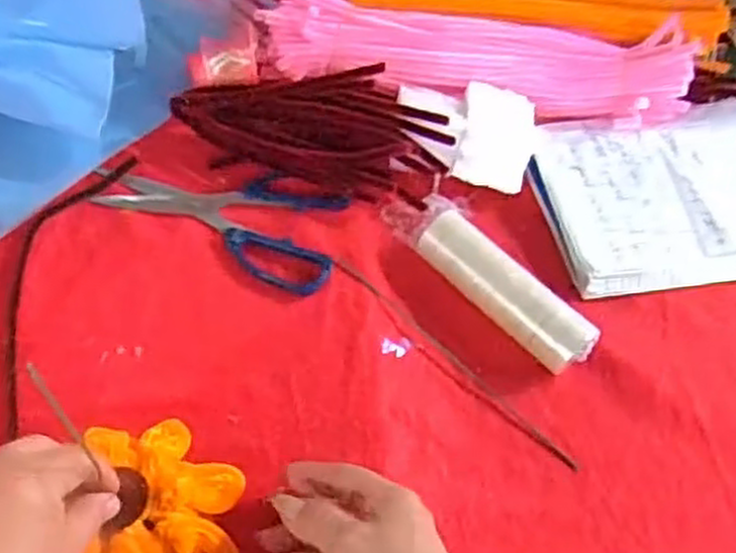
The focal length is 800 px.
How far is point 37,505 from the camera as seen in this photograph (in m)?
0.321

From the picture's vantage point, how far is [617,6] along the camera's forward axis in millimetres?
670

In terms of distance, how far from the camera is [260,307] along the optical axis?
0.509 meters

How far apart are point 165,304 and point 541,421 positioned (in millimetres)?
246

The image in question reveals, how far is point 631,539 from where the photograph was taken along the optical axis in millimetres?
470

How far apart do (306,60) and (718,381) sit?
1.159 ft

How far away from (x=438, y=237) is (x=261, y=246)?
0.116 metres

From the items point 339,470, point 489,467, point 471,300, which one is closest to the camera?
point 339,470

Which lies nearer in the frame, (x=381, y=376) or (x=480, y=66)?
(x=381, y=376)

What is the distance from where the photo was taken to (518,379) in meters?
0.510

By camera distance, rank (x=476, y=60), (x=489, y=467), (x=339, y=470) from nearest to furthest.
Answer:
(x=339, y=470) → (x=489, y=467) → (x=476, y=60)

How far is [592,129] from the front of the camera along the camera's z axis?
600mm

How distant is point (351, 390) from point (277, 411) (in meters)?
0.047

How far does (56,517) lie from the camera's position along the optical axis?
32.8 cm

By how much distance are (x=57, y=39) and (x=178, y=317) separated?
0.681ft

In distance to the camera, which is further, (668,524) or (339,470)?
(668,524)

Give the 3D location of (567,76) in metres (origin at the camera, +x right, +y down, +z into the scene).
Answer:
(0.141, -0.142, 0.607)

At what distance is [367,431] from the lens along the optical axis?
47.2cm

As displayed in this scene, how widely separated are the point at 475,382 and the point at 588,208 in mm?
152

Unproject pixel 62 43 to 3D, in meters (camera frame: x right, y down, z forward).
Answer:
(-0.206, -0.157, 0.530)

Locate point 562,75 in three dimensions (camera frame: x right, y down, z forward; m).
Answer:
(0.138, -0.143, 0.607)

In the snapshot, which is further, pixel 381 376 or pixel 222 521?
pixel 381 376

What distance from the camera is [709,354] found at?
0.547 metres
